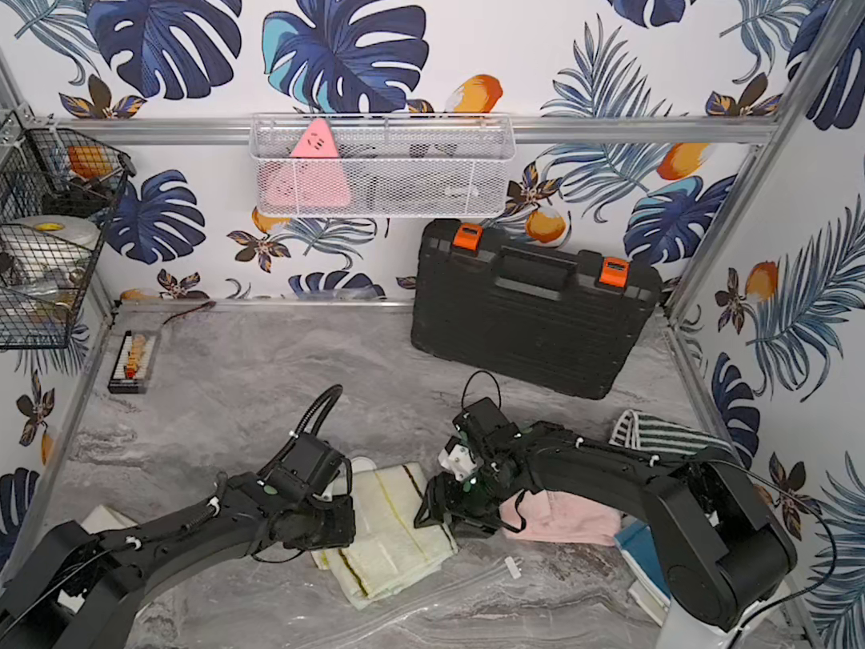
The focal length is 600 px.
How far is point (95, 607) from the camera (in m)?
0.439
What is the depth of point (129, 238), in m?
1.151
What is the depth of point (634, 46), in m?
0.868
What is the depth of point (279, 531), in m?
0.652
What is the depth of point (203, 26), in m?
0.842
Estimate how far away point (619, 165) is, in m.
1.019
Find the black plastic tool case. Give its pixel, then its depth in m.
(476, 299), 0.938 m
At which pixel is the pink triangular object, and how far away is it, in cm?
(313, 178), 89.9 cm
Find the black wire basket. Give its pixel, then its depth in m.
(13, 259), 0.854 m
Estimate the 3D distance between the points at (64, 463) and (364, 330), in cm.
59.8
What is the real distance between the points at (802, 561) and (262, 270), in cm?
104.8
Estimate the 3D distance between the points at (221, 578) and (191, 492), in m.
0.155
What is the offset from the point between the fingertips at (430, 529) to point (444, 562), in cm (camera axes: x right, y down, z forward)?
1.7, 4.0, -3.4
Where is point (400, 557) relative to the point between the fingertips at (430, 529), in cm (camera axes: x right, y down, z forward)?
-4.8, 2.9, -4.5
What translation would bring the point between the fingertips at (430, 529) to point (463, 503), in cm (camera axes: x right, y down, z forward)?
3.6, -5.8, -8.6
